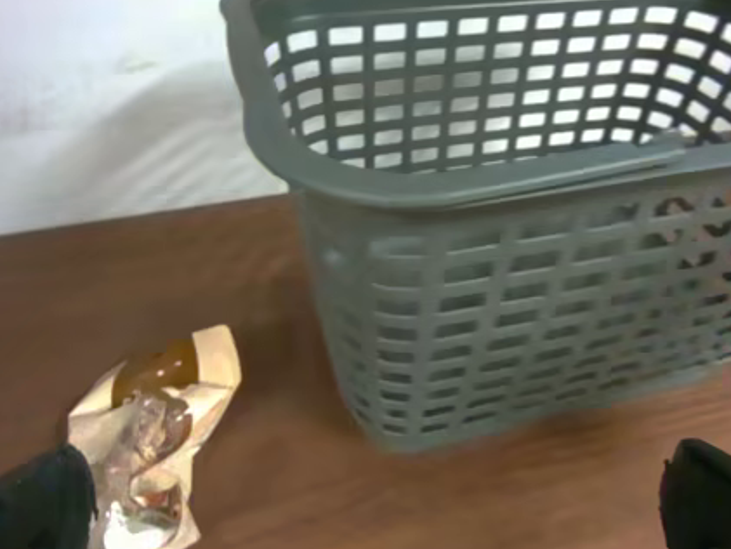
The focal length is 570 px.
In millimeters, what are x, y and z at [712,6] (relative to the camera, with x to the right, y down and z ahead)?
(301, -233, 473)

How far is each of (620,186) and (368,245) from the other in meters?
0.116

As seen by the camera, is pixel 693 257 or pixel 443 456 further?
pixel 443 456

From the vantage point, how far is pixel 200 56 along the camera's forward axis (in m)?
0.569

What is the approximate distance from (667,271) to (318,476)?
0.279m

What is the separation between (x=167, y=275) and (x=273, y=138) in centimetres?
39.0

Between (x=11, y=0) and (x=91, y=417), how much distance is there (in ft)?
1.204

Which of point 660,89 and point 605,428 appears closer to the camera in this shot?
point 605,428

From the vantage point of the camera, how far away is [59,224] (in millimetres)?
648

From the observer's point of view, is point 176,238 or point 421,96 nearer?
point 421,96

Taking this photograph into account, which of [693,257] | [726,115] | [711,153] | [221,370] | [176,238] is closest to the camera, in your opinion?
[711,153]

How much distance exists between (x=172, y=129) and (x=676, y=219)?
0.507 metres

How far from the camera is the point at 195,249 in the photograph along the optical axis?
61.8 cm

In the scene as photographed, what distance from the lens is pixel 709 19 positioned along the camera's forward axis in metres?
0.507

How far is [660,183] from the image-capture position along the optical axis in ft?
0.819

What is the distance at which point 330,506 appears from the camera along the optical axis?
1.326 feet

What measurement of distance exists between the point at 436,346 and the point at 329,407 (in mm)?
168

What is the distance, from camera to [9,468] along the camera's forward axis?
1.407 feet

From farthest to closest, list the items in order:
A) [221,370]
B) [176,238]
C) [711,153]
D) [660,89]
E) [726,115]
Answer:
[176,238] > [660,89] > [726,115] > [221,370] > [711,153]

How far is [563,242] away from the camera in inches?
10.94

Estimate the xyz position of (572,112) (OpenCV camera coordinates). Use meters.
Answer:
(0.209, -0.164, 0.560)

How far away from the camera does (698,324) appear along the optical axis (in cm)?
39.1

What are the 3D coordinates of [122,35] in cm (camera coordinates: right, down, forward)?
(-22.8, -22.5, 53.9)
